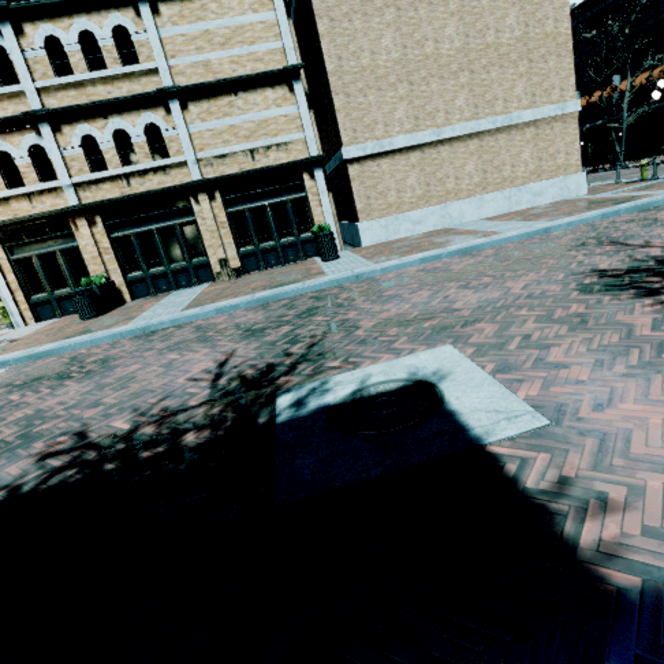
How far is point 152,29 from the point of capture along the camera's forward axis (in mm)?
13785

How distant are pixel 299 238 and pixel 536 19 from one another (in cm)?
1156

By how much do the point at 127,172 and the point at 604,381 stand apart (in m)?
15.5

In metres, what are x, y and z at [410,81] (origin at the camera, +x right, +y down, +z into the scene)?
(2.81, -8.80, 15.00)

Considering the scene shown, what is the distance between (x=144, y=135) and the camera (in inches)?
576

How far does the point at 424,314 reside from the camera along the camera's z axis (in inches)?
253

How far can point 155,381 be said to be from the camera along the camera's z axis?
6460 mm

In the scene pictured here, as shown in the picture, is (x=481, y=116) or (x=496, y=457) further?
(x=481, y=116)

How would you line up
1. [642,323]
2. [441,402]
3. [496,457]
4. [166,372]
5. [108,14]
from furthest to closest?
[108,14], [166,372], [642,323], [441,402], [496,457]

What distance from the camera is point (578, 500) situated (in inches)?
91.5

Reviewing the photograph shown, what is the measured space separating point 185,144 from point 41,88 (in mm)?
4279

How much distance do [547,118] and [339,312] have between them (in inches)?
539

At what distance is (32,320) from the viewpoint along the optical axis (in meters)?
15.8

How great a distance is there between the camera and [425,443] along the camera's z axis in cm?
323

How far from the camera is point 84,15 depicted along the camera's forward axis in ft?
44.9

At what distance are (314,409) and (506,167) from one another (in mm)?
15361

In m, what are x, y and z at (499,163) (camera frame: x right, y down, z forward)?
(6.42, -6.41, 16.01)

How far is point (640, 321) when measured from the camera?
430 centimetres

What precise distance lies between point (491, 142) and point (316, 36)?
285 inches

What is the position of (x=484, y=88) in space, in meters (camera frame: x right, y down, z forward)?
(5.58, -8.85, 15.28)

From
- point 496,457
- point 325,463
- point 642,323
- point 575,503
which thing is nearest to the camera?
point 575,503

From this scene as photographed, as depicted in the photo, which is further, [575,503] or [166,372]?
[166,372]

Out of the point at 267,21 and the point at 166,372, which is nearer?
the point at 166,372
